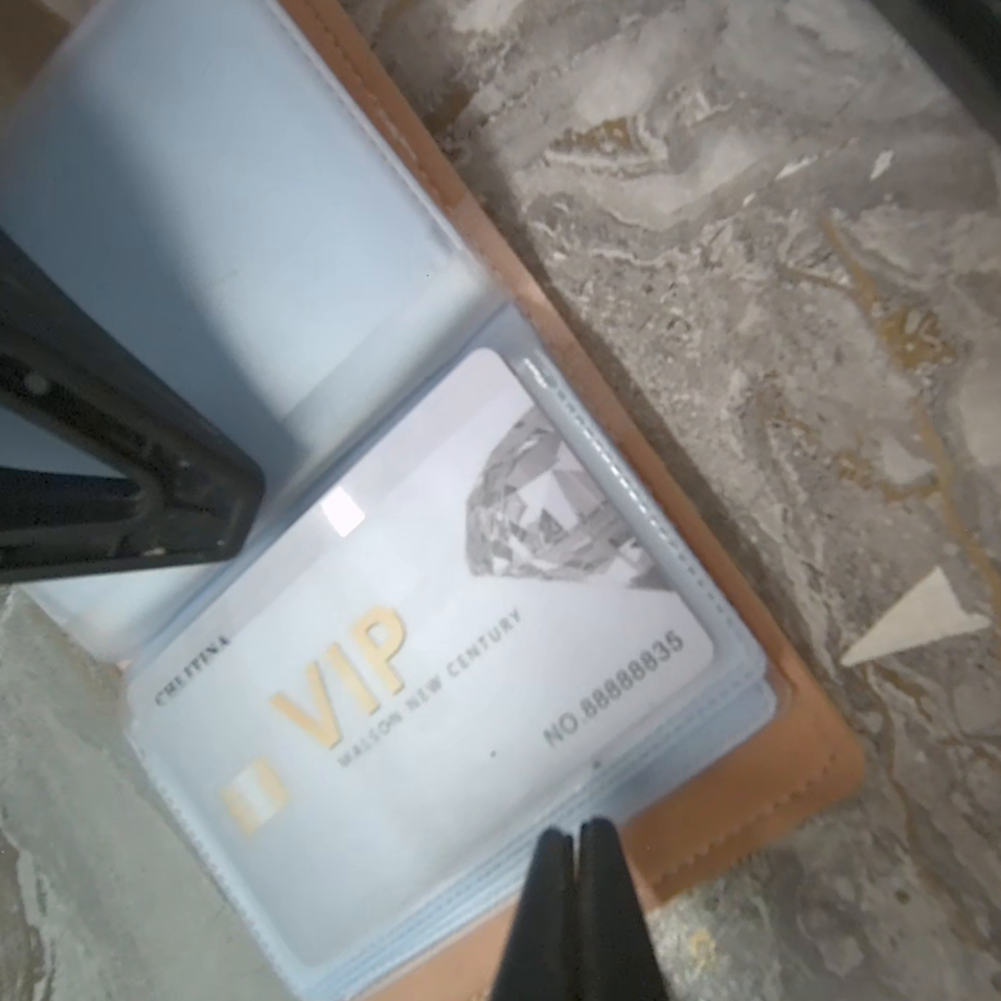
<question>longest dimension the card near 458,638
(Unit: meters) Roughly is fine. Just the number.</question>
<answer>0.09</answer>
